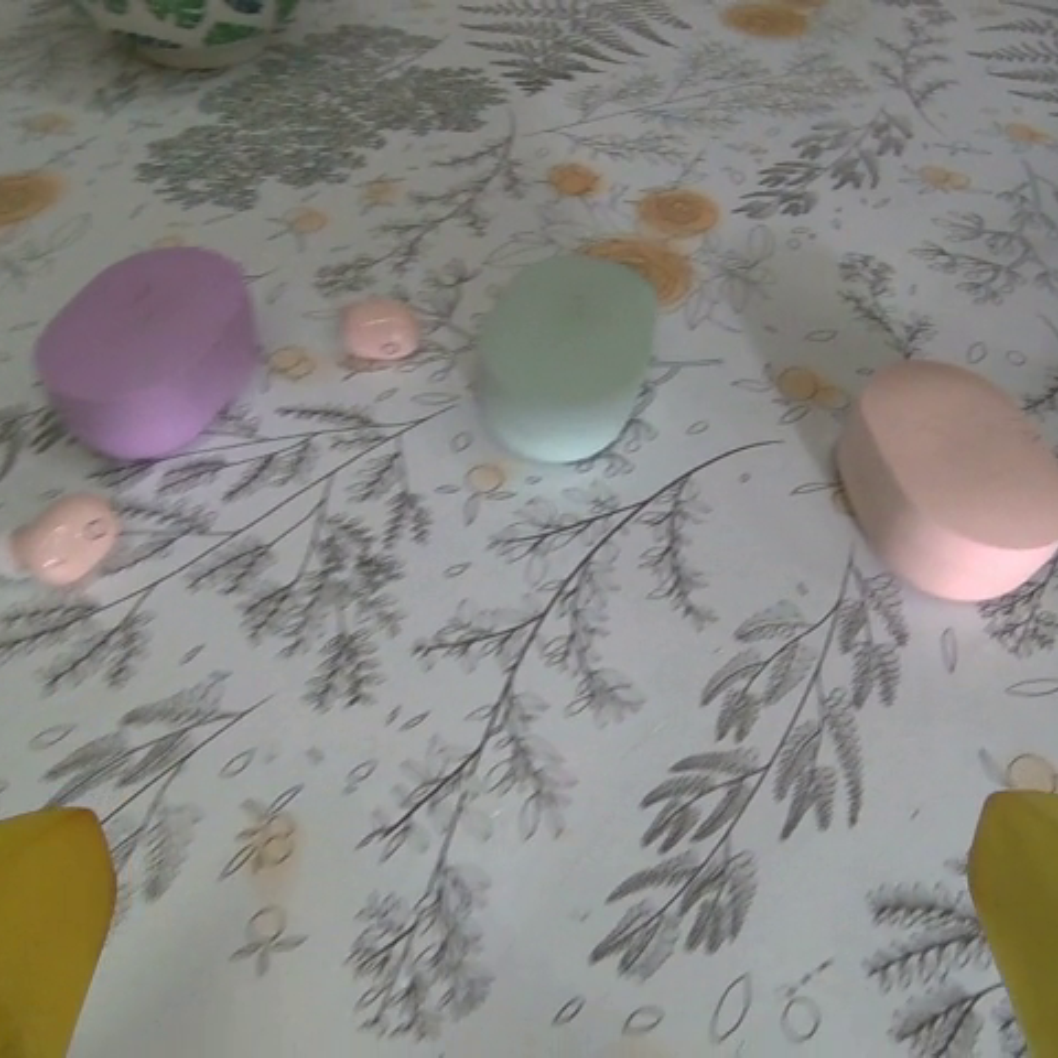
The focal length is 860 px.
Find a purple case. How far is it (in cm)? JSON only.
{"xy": [148, 349], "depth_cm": 19.7}
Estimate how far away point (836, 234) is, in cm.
28.5
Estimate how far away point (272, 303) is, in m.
0.250
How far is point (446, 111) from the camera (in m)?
0.327
